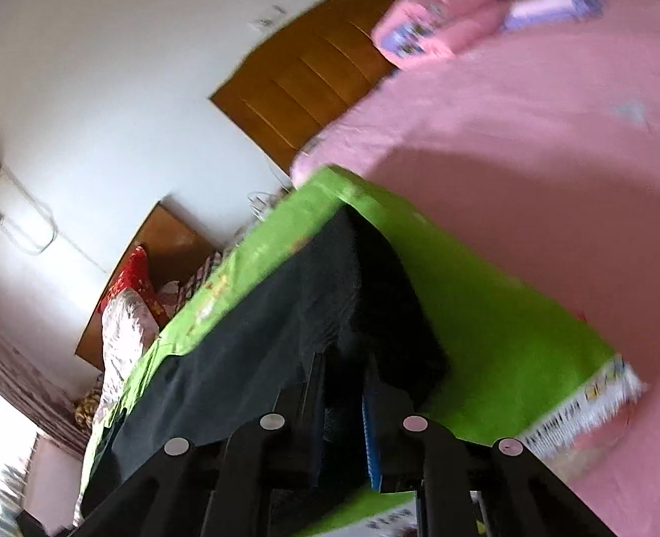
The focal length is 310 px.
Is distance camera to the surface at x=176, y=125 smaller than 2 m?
Yes
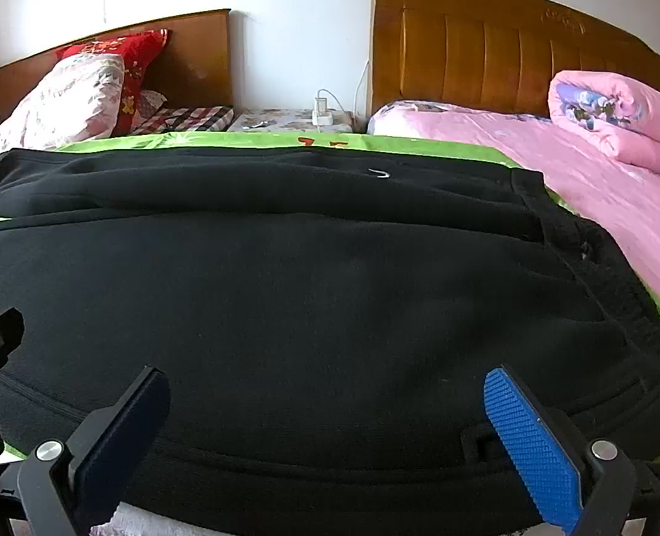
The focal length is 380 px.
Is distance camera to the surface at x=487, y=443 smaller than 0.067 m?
No
